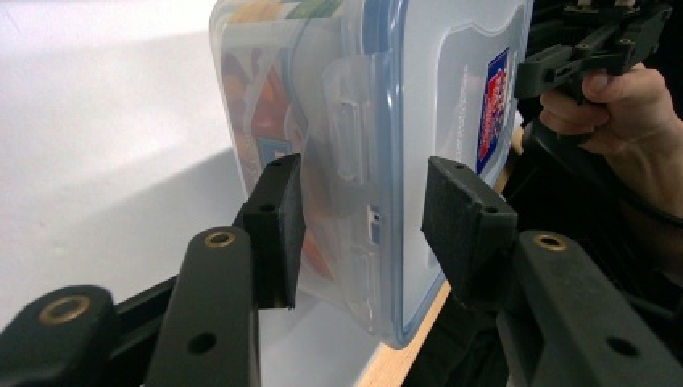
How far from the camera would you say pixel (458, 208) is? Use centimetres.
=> 9.0 cm.
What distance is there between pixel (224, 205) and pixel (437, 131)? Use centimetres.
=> 10.2 cm.
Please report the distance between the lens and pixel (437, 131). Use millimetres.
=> 156 mm.
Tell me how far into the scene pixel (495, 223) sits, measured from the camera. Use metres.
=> 0.078 m.
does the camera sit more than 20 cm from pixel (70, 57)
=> No.
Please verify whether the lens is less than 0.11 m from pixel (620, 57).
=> No.
